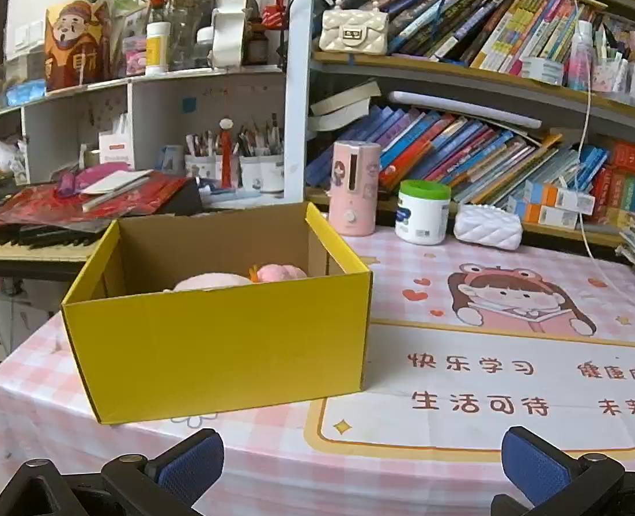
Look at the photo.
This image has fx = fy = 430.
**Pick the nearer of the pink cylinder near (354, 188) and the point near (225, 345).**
The point near (225, 345).

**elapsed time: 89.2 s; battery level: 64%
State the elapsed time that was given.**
The elapsed time is 89.2 s.

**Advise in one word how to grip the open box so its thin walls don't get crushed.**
Gently

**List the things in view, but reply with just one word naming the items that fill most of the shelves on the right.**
Books

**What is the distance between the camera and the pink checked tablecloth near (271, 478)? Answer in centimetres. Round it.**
32cm.

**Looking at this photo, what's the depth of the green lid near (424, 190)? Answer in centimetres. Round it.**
73cm.

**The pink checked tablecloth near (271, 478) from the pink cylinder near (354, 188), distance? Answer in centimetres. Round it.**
55cm.

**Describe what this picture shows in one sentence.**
An open yellow box with pink, soft-looking items inside sits on a checked tablecloth in front of shelves full of books, with two gripper fingers at the bottom edge.

